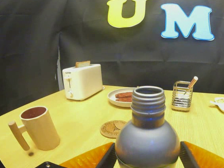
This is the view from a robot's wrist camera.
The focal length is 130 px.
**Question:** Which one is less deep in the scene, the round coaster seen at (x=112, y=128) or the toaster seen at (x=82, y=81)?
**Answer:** round coaster

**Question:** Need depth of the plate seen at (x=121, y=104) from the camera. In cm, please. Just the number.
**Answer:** 48.1

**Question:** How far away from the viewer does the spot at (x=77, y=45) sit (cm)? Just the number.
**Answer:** 107.3

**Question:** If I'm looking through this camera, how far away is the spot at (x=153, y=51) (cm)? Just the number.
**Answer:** 73.4

